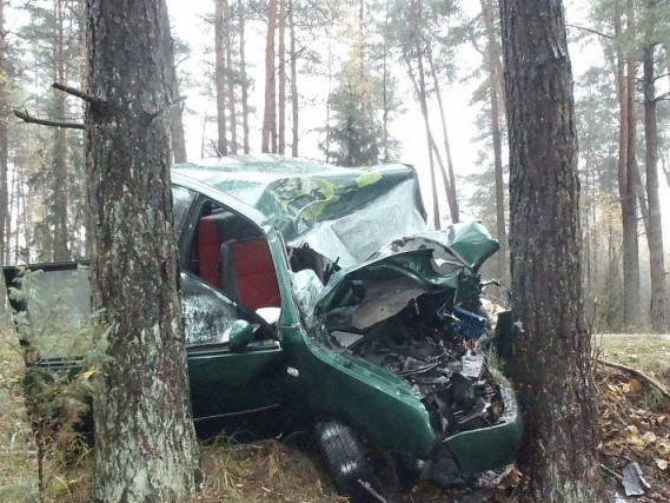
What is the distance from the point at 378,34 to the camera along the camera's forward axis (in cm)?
2174

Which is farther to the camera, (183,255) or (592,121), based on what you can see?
(592,121)

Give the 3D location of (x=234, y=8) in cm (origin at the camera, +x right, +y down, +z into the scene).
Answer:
(-291, -715, 1812)

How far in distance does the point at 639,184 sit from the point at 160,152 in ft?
49.9

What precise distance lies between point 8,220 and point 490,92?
66.9 feet

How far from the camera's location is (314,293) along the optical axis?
4.12 meters

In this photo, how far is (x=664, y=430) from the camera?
4.50m

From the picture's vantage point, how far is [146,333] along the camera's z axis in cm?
336

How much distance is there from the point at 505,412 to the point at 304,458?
143 centimetres

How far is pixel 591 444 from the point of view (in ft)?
12.4

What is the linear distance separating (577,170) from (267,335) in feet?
7.88

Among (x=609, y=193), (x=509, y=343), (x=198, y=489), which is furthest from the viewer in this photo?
(x=609, y=193)

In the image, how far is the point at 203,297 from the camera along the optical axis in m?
4.31

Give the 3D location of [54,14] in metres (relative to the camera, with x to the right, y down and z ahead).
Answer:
(-8.33, -7.06, 18.85)

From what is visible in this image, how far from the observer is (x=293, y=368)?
3.92 metres

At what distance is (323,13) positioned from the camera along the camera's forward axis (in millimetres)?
15952

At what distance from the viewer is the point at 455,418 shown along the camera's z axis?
142 inches

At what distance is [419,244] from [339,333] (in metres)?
0.82

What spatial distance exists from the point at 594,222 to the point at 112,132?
28.9 metres

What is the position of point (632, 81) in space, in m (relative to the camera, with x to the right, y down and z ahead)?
(6.60, -3.76, 12.71)

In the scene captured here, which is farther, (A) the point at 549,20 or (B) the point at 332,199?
(B) the point at 332,199

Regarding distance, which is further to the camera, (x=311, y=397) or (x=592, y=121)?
(x=592, y=121)

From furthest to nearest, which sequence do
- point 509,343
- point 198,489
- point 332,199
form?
point 332,199, point 509,343, point 198,489
